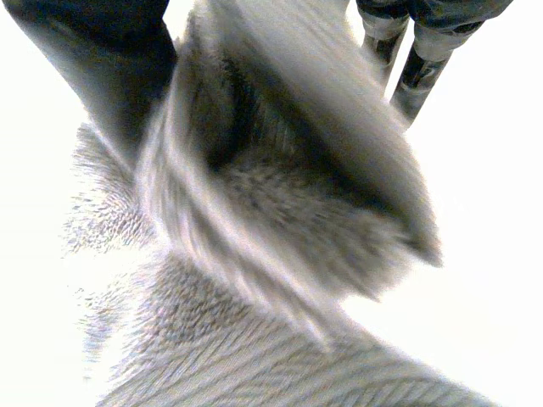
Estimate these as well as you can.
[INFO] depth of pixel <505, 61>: 56.8 cm
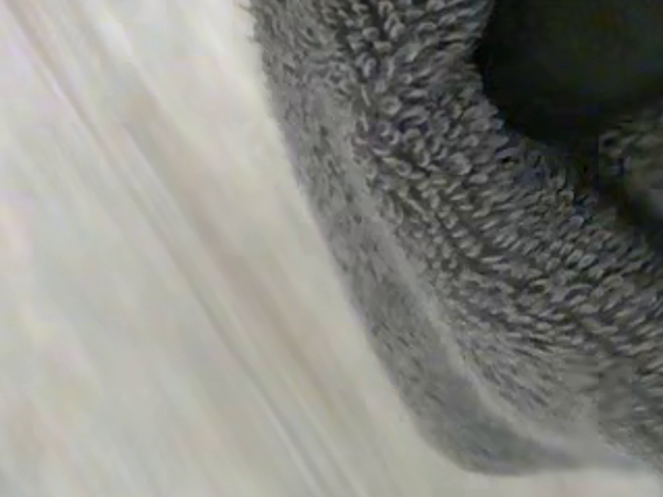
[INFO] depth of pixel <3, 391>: 51.9 cm
